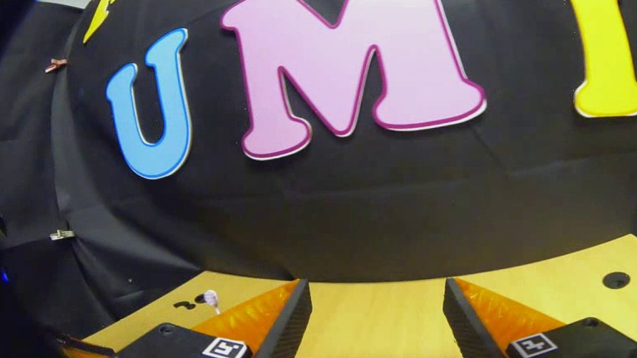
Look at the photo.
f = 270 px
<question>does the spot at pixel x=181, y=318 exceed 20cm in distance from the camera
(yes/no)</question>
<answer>Yes.</answer>
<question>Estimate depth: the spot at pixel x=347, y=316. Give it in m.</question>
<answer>0.409m.</answer>
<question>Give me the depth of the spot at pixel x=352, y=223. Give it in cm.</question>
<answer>43.0cm.</answer>
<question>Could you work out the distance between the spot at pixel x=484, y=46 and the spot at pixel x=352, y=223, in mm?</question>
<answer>367mm.</answer>
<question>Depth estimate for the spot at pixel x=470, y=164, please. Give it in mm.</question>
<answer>329mm.</answer>
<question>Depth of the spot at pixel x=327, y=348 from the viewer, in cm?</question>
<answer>33.1cm.</answer>
